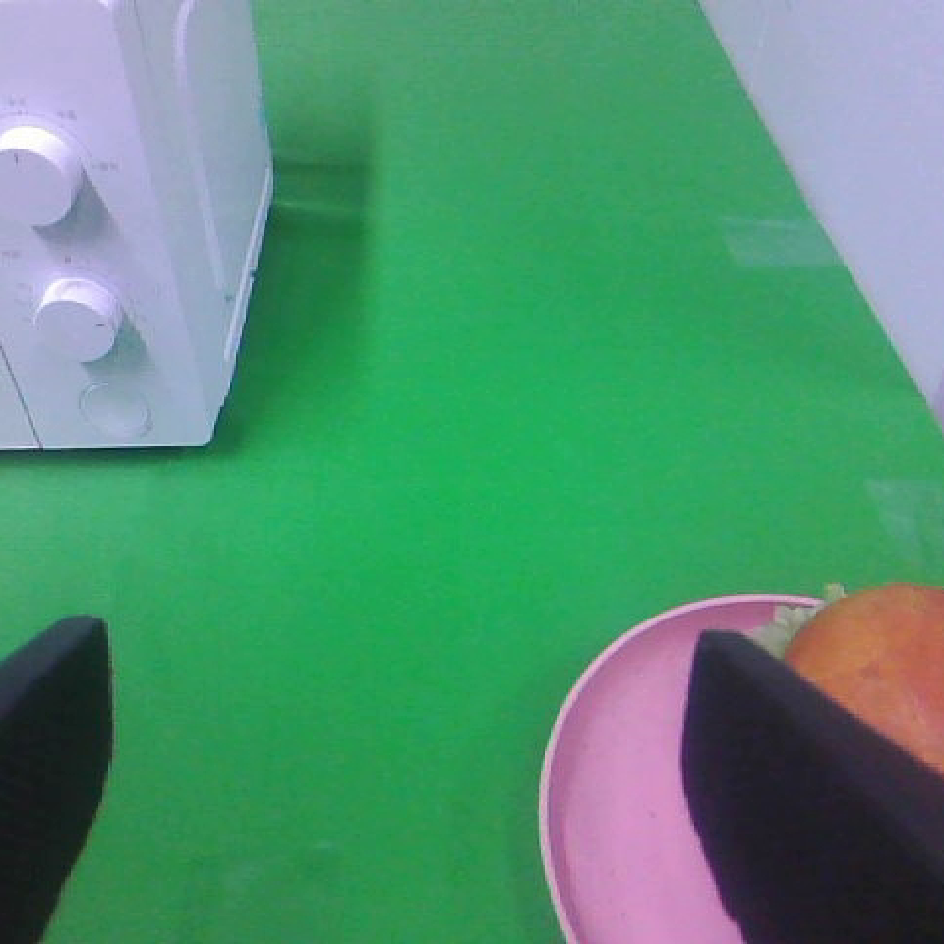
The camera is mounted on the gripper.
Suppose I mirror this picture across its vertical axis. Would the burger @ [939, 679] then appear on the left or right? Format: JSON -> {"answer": "left"}
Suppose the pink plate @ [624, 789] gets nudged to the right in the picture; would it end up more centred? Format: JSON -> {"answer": "no"}
